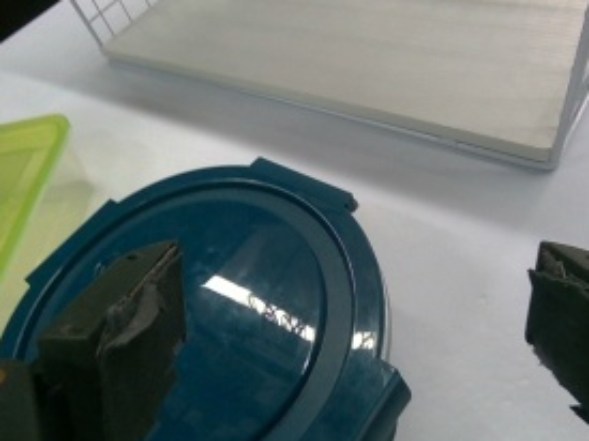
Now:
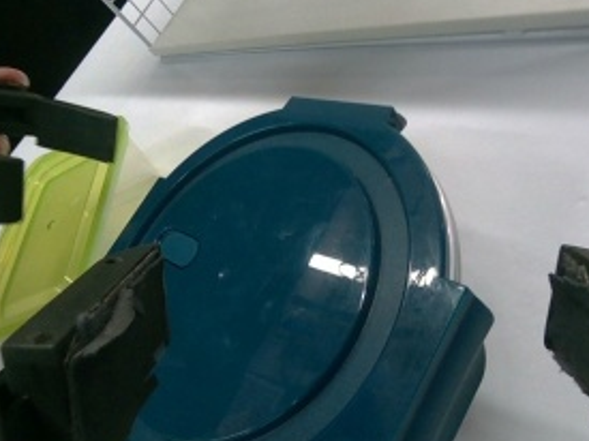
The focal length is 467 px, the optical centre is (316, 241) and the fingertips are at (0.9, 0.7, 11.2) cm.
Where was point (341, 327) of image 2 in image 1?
[284, 385]
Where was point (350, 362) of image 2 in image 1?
[287, 419]
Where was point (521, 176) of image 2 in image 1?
[436, 266]
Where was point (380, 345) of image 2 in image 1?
[317, 407]
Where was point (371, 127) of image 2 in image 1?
[330, 206]
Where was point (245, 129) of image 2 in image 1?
[209, 175]
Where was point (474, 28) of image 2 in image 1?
[415, 127]
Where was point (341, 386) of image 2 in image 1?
[277, 440]
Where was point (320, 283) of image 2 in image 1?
[268, 340]
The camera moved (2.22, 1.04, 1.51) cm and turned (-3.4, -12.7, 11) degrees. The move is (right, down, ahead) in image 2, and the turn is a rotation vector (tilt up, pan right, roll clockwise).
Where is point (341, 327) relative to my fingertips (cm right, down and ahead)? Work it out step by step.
Same point in image 1: (284, 385)
Lens distortion: small
Corrected for the turn = (284, 385) rotated by (3.4, 12.7, -11) degrees = (413, 351)
Shift in x = 413 - 341 = 72 px
Pixels from centre = 413 - 316 = 97 px
Depth = (focal length * move right - pixels from centre * move ahead) / shift = (467 * 2.22 - 97 * 1.51) / 72 = (1036.74 - 146.47) / 72 = 890.27 / 72 = 12.4 cm
Right of the camera = (x - centre x) * depth / focal length = (341 - 316) * 12.4 / 467 = 0.7 cm
Down from the camera = (y - centre y) * depth / focal length = (327 - 241) * 12.4 / 467 = 2.3 cm
Offset = (right, down, depth) - fingertips = (0.7, 2.3, 12.4) - (0.9, 0.7, 11.2) = (-0.2, 1.6, 1.2) cm
Between the fingers? no
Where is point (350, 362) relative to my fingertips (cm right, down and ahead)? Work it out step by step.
Same point in image 1: (287, 419)
Lens distortion: small
Corrected for the turn = (287, 419) rotated by (3.4, 12.7, -11) degrees = (422, 383)
Shift in x = 422 - 350 = 72 px
Pixels from centre = 422 - 316 = 106 px
Depth = (focal length * move right - pixels from centre * move ahead) / shift = (467 * 2.22 - 106 * 1.51) / 72 = (1036.74 - 160.06) / 72 = 876.68 / 72 = 12.2 cm
Right of the camera = (x - centre x) * depth / focal length = (350 - 316) * 12.2 / 467 = 0.9 cm
Down from the camera = (y - centre y) * depth / focal length = (362 - 241) * 12.2 / 467 = 3.2 cm
Offset = (right, down, depth) - fingertips = (0.9, 3.2, 12.2) - (0.9, 0.7, 11.2) = (0.0, 2.5, 1.0) cm
Between the fingers? no
